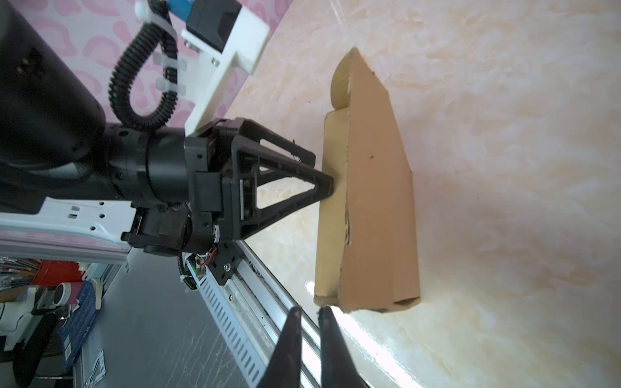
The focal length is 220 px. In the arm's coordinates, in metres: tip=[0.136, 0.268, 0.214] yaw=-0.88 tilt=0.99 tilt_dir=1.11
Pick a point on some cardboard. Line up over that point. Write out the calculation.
Cardboard: pixel (367, 257)
Going straight down, the gripper lands at: (398, 302)
Error right in the image ≈ 0.019 m (measured in the arm's xy plane; from this camera angle, the point appears left of the landing spot)
Error up in the image ≈ 0.027 m
Image right, in the arm's axes = (cos(yaw), sin(yaw)) = (cos(-0.88), sin(-0.88)) = (0.637, -0.771)
Image up, in the arm's axes = (-sin(yaw), cos(yaw)) = (0.771, 0.637)
Move = error right · image right + error up · image up = 0.019 · (0.637, -0.771) + 0.027 · (0.771, 0.637) = (0.033, 0.003) m
New position = tip + move = (0.136, 0.268) + (0.033, 0.003) = (0.169, 0.271) m
Length of the move = √(0.033² + 0.003²) = 0.033 m
Lined up before the move (within 0.02 m)? 0.033 ≥ 0.02, so no
